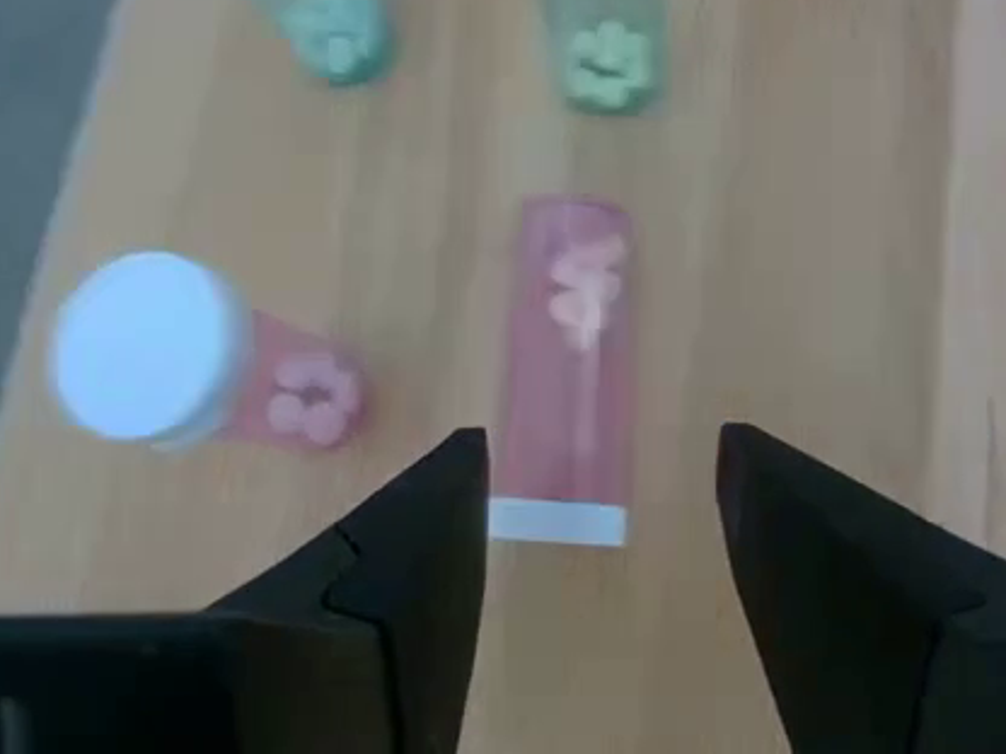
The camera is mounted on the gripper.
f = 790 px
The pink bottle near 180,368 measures 2 centimeters across.
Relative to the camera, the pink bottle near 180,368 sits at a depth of 10 centimeters.
